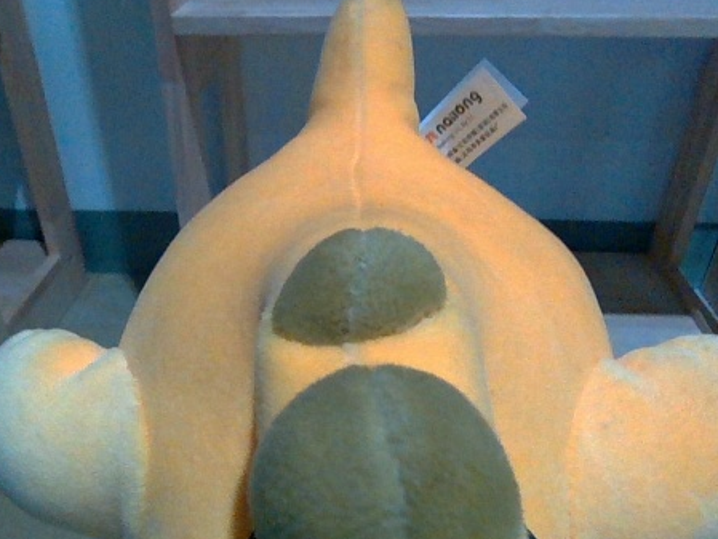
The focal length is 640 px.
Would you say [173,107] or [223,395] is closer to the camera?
[223,395]

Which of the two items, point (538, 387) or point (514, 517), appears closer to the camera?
point (514, 517)

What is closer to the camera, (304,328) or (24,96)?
(304,328)

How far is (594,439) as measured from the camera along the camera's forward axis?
0.13 meters

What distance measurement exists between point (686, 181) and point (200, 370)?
90.1cm

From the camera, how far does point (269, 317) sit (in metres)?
0.08

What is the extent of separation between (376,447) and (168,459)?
0.231 ft

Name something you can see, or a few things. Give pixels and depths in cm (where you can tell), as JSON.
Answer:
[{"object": "orange-yellow plush toy", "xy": [359, 354], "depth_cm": 7.3}, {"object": "wooden shelves", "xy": [469, 11]}]

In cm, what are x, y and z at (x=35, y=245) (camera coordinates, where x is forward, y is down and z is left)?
(93.8, -3.6, 49.5)

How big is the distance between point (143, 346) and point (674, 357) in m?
0.11

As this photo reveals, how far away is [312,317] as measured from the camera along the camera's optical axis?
0.07 meters

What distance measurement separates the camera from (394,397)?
0.07 m

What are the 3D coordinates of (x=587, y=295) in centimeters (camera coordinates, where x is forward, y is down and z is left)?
(14.7, 0.6, -5.1)

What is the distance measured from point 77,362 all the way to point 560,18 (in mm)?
510

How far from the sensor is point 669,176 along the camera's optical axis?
91.6 cm

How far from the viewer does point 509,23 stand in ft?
1.74

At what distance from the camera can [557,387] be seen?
128 mm

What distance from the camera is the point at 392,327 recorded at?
2.93 inches
